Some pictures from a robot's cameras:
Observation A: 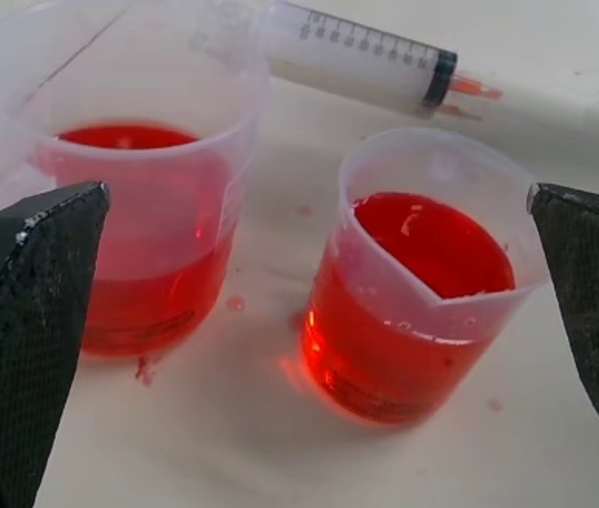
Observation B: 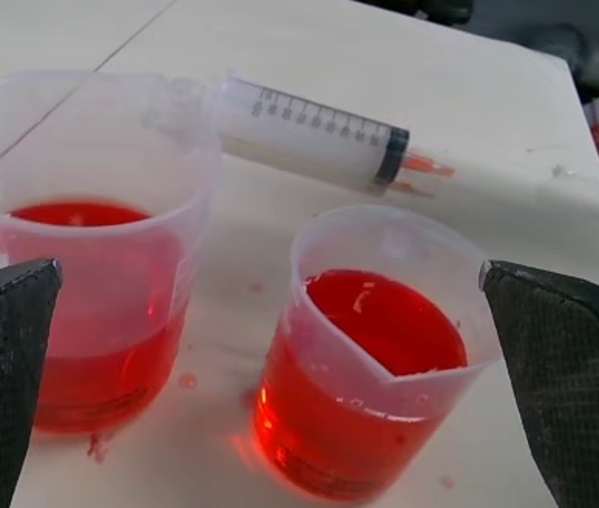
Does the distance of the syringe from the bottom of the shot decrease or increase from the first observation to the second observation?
Decrease.
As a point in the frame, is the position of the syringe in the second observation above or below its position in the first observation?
Below.
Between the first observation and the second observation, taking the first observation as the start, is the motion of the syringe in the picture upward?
No.
